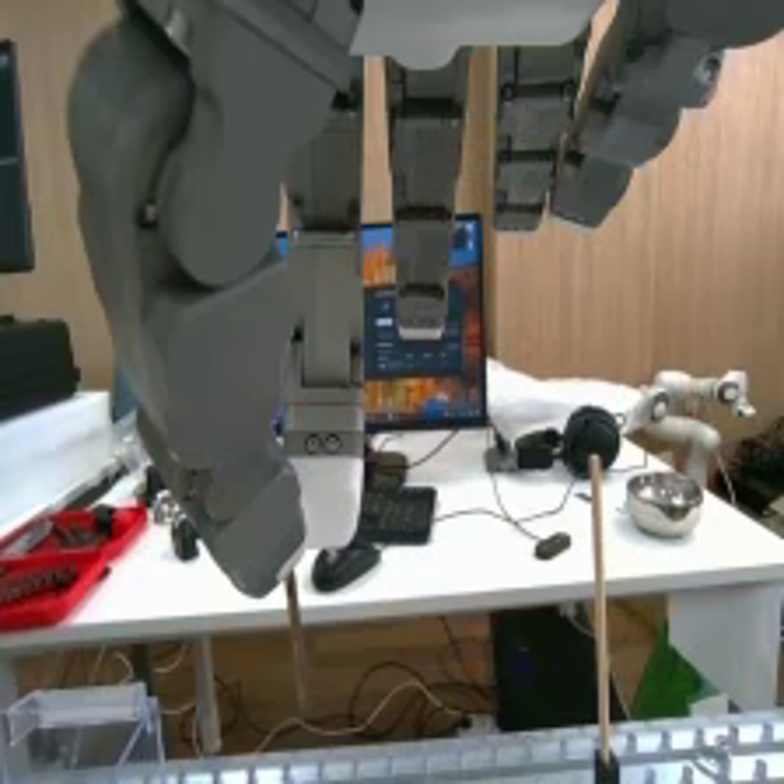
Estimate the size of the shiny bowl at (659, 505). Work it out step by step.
True span: about 10.5 cm
Edge pixels: (628, 505), (701, 505)
Span in the image = 701 - 628 = 73 px
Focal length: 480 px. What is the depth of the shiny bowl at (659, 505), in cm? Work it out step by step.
Depth = focal length * true span / span in the image = 480 * 10.5 / 73 = 69.0 cm
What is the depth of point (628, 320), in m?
2.484
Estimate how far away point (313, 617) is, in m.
0.632
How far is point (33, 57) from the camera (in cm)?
244.3
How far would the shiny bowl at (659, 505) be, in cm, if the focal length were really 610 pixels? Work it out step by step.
Depth = focal length * true span / span in the image = 610 * 10.5 / 73 = 87.7 cm
